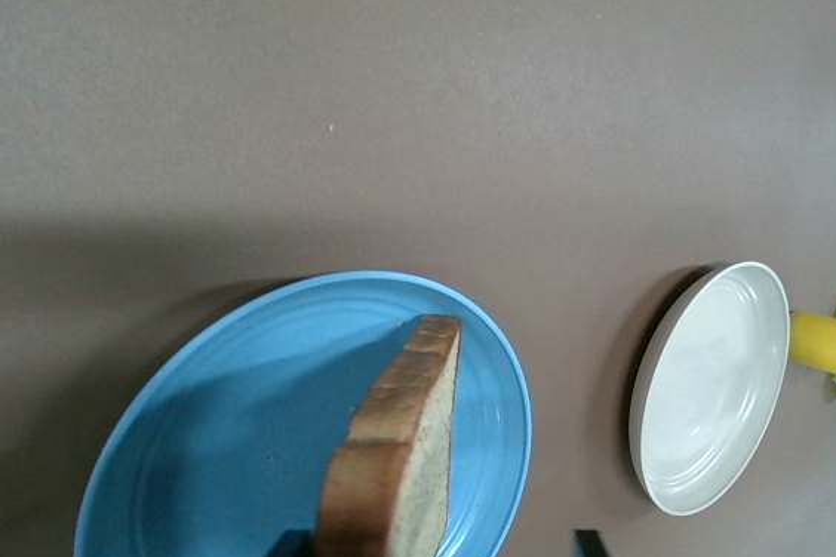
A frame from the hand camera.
**If the robot grabbed at the view's centre and missed the blue plate at (212, 462), on which side of the blue plate at (212, 462) did that attempt land, right or left?
1: right 2: left**
1

**Would the horizontal pixel coordinate of the centre be larger than that of the blue plate at (212, 462)?
1: yes 2: no**
1

